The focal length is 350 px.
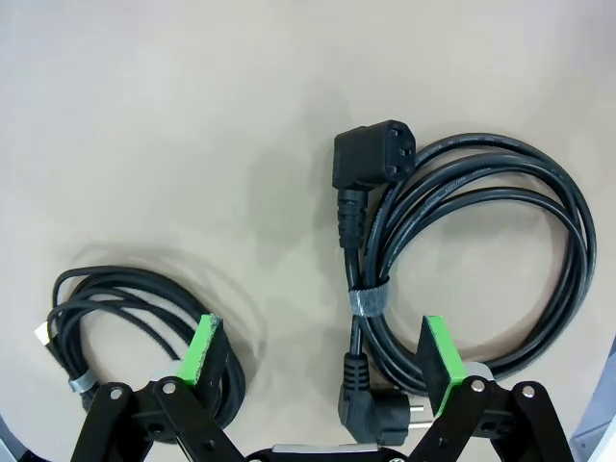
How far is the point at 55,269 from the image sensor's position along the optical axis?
7.16 inches

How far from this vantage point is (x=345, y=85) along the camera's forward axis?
0.491 feet

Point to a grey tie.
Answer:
[372,297]

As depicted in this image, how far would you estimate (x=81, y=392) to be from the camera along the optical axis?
0.185m

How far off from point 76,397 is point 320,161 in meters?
0.260

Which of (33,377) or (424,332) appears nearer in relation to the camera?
(424,332)

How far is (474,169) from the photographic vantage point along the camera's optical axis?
148mm

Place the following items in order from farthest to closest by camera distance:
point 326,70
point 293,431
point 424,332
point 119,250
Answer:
point 293,431 → point 119,250 → point 326,70 → point 424,332

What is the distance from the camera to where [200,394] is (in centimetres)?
9.9

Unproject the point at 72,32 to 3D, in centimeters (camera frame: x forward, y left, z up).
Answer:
(14.1, 13.8, 12.0)

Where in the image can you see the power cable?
(462, 261)

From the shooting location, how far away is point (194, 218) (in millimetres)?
170

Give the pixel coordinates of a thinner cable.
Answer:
[134,319]

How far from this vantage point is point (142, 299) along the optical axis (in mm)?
168

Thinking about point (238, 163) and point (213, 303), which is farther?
point (213, 303)

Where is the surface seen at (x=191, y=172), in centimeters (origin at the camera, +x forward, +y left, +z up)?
(16.3, 5.9, 3.2)

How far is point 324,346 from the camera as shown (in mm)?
188

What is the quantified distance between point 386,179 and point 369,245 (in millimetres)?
38

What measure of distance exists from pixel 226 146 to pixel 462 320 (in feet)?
0.518

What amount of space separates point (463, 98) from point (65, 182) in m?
0.222
